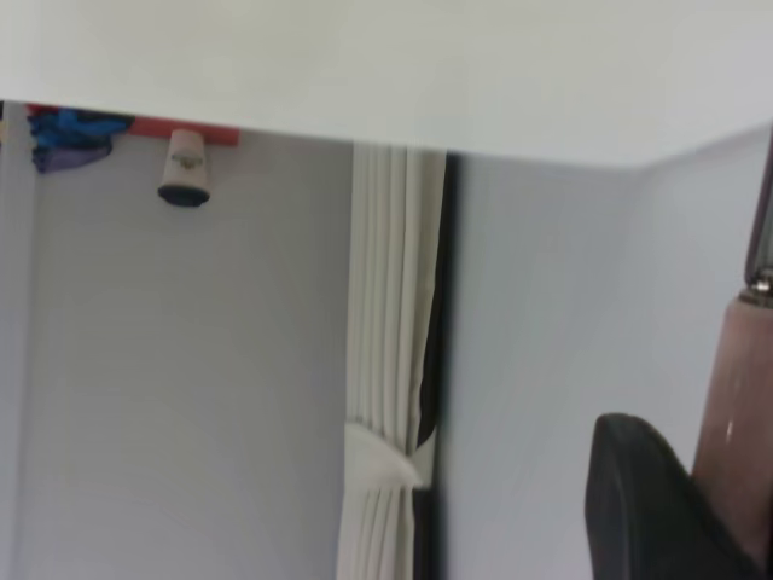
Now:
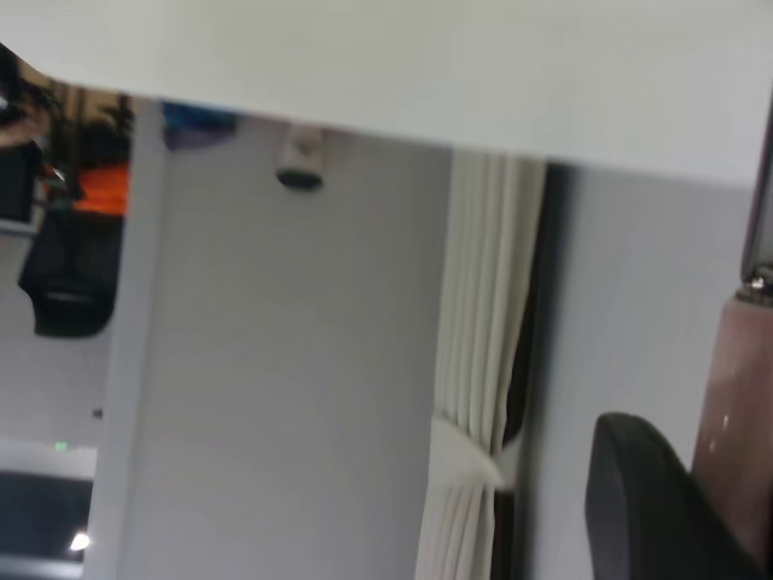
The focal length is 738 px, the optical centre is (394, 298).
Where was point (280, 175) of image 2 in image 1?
[163, 192]
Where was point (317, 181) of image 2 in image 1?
[203, 197]
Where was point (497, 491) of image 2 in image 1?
[415, 491]
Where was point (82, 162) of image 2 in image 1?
out of view
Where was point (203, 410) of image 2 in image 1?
[100, 445]
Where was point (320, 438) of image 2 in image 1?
[230, 460]
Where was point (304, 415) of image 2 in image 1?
[211, 438]
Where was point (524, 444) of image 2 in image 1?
[435, 443]
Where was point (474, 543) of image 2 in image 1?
[397, 545]
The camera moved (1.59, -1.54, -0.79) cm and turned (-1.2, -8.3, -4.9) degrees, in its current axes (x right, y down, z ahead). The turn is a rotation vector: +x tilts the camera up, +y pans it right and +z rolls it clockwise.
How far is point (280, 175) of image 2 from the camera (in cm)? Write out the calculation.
In image 1: (163, 192)
Lens distortion: small
With the camera's turn undone = (163, 192) rotated by (1.2, 8.3, 4.9) degrees = (285, 166)
Disparity in y = 166 − 175 = -9 px, too small to triangulate
Depth ≈ 152.5 cm
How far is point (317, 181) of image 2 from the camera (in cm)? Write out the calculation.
In image 1: (203, 197)
Lens distortion: small
With the camera's turn undone = (203, 197) rotated by (1.2, 8.3, 4.9) degrees = (323, 173)
Disparity in y = 173 − 181 = -8 px, too small to triangulate
Depth ≈ 153.8 cm
